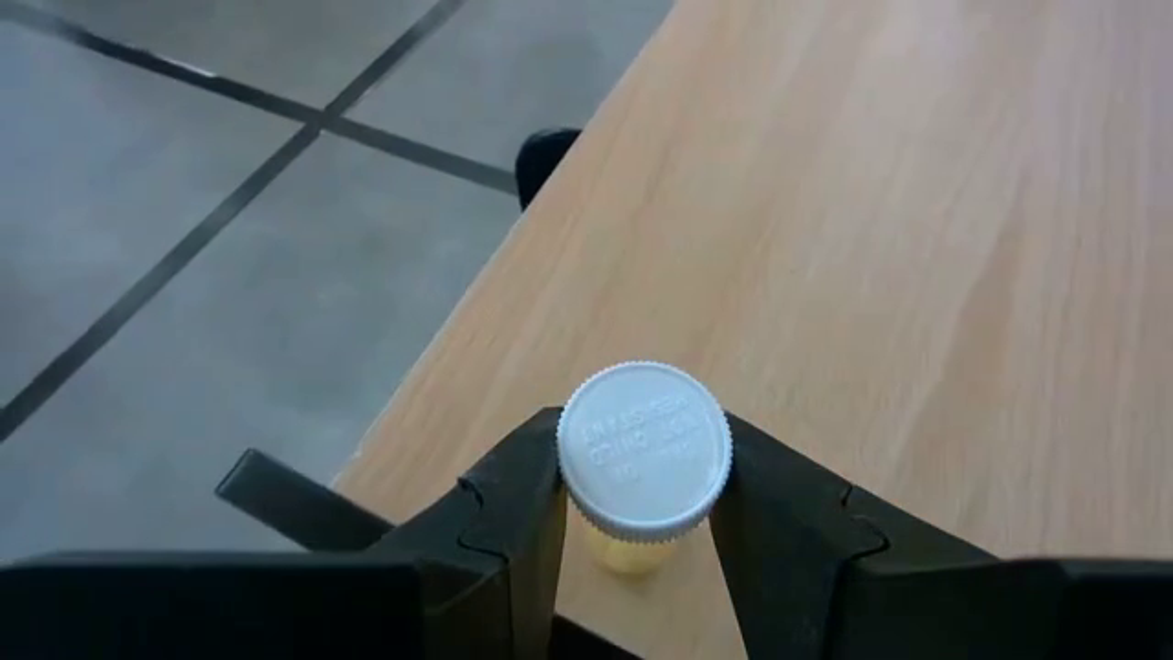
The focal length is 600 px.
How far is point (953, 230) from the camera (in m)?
0.182
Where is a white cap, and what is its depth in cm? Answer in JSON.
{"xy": [646, 440], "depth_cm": 8.9}
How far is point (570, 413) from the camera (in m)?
0.092
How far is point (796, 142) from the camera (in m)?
0.205
